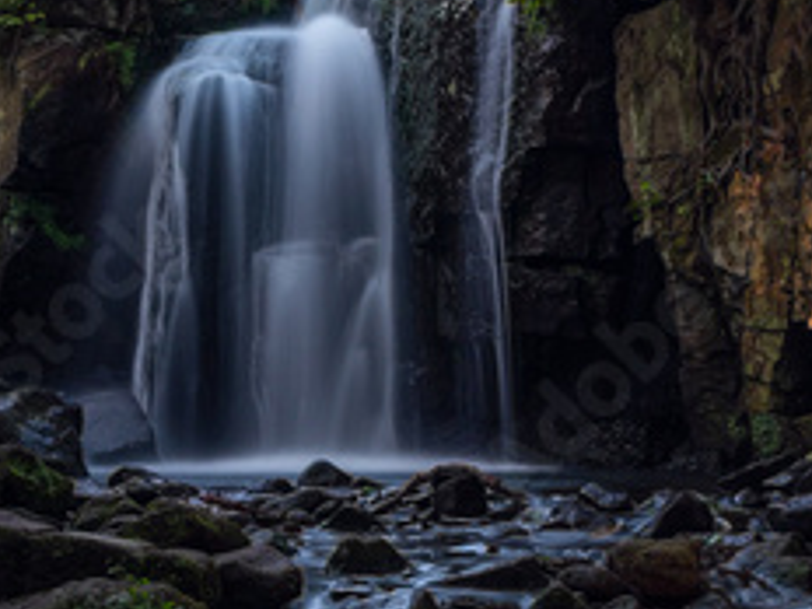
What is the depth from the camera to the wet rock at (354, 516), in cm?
734.4
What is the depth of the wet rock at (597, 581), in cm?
548.2
